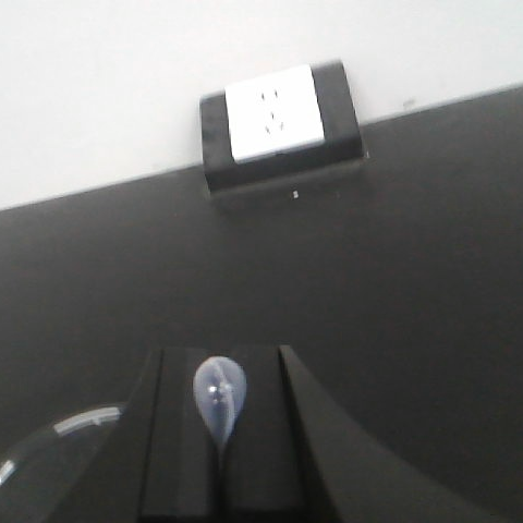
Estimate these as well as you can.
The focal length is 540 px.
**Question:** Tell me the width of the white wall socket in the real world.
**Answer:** About 8.5 cm

